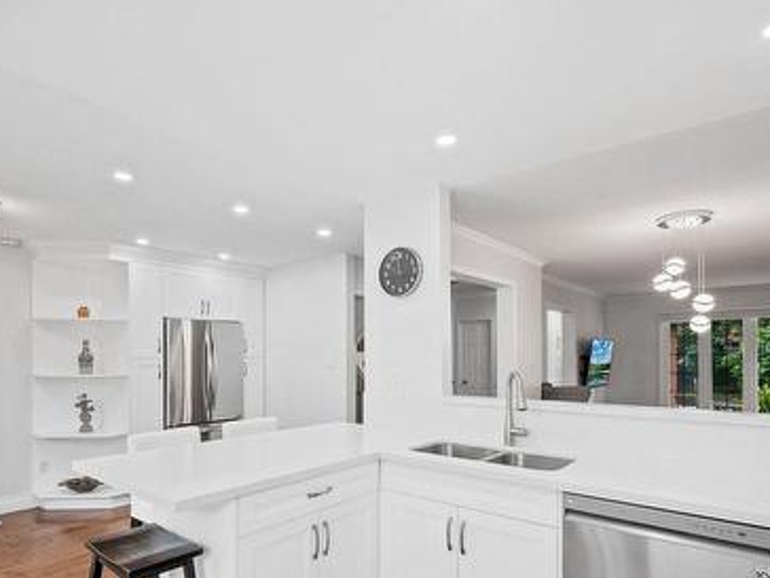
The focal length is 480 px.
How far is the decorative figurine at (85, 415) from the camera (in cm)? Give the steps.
Endpoints: (82, 392), (89, 433)
Real size ≈ 39.6 cm
Apparent size = √((89 − 82)² + (433 − 392)²) = 42 px
Distance = focal length × real size ÷ apparent size = 480 × 39.6 ÷ 42 = 452.6 cm
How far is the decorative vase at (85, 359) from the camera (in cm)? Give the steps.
Endpoints: (86, 338), (86, 375)
Real size ≈ 34.7 cm
Apparent size = 375 − 338 = 37 px
Distance = focal length × real size ÷ apparent size = 480 × 34.7 ÷ 37 = 450.2 cm
